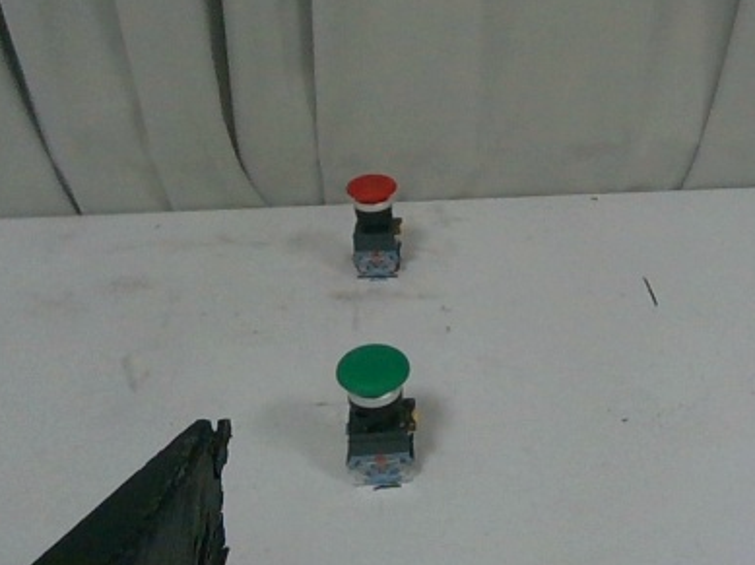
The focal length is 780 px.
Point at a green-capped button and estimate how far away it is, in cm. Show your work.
Pixel: (373, 371)
Endpoints: (342, 385), (403, 355)
Span in pixels = sqrt((403 - 342)**2 + (385 - 355)**2) = 68 px
Actual span ~ 3.6 cm
Depth = focal length * actual span / span in pixels = 780 * 3.6 / 68 = 41.3 cm
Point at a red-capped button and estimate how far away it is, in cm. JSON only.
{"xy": [373, 187], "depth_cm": 58.3}
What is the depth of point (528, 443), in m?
0.459
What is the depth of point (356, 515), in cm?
41.7
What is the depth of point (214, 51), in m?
0.620
